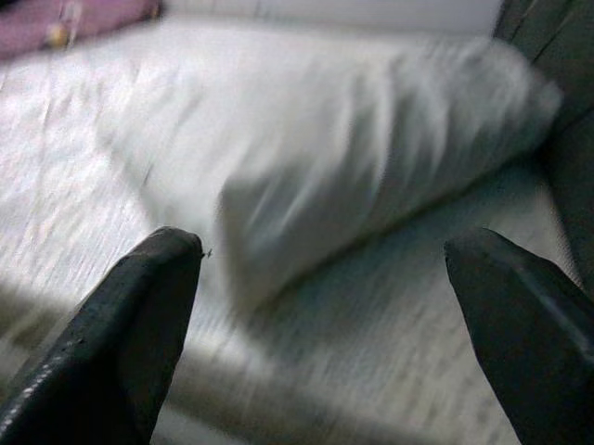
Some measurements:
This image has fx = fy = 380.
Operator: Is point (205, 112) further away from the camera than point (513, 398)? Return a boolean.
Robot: True
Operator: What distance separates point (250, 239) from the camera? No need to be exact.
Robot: The depth of point (250, 239) is 28 centimetres.
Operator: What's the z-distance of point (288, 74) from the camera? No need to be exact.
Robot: Judging by eye, point (288, 74) is 43 centimetres from the camera.
